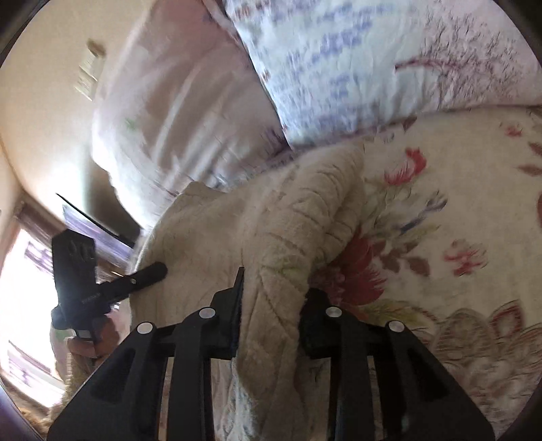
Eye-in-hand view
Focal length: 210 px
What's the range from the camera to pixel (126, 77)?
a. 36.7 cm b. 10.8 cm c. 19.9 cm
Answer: c
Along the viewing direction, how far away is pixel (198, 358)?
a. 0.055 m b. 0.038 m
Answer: a
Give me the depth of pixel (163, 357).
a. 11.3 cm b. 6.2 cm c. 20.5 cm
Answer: b
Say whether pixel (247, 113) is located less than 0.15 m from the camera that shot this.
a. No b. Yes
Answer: a
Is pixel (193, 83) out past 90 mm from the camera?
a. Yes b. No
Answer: a
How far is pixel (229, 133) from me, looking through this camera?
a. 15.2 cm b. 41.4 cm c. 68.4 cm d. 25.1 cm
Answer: d
